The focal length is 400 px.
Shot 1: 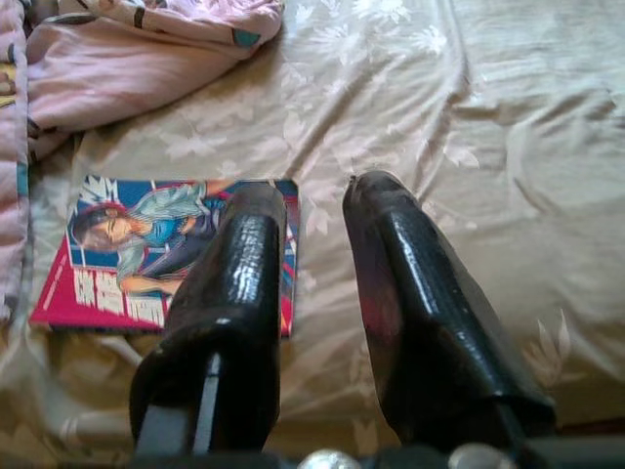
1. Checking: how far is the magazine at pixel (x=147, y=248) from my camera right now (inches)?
Approximately 13.7 in.
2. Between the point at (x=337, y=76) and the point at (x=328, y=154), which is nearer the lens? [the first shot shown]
The point at (x=328, y=154).
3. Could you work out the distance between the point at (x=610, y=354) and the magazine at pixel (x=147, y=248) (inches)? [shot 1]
Approximately 16.0 in.
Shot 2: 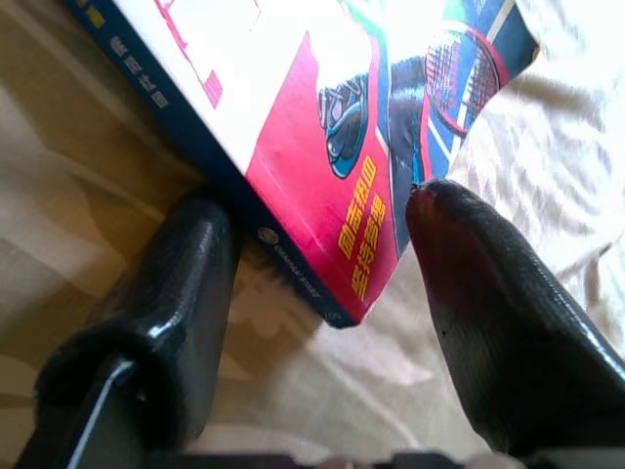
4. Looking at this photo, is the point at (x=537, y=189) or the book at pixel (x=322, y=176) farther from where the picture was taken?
The point at (x=537, y=189).
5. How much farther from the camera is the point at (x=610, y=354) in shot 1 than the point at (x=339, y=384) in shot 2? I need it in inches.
8.3 in.
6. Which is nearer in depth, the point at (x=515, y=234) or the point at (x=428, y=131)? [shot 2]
The point at (x=515, y=234).
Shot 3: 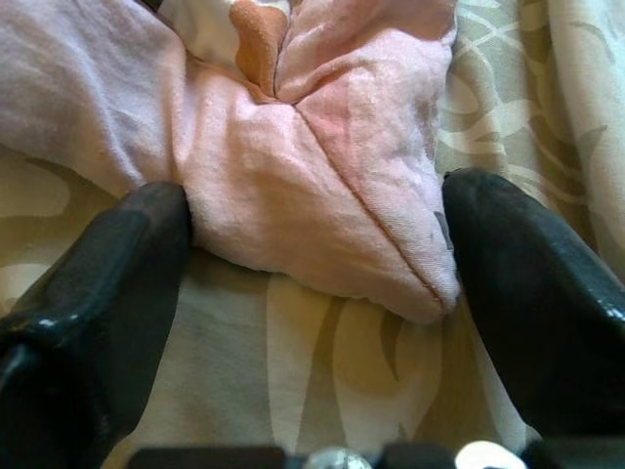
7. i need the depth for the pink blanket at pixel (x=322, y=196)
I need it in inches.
Approximately 3.0 in.
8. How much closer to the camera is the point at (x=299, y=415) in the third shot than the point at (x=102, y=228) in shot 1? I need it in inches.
10.7 in.
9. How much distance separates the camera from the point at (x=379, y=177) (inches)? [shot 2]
Approximately 4.5 in.
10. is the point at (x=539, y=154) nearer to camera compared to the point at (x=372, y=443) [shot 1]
No.
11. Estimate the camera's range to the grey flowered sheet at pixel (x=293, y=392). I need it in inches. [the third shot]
Approximately 3.4 in.
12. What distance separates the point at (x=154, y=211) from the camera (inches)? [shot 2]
Approximately 3.3 in.
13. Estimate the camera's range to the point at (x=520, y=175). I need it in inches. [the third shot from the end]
Approximately 15.6 in.
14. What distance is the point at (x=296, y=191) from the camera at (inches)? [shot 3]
Approximately 3.1 in.
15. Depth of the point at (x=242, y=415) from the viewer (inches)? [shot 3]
Approximately 3.3 in.
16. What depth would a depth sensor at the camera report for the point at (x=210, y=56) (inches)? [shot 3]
Approximately 3.7 in.
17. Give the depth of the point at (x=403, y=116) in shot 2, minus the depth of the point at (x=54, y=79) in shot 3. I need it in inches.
1.9 in.
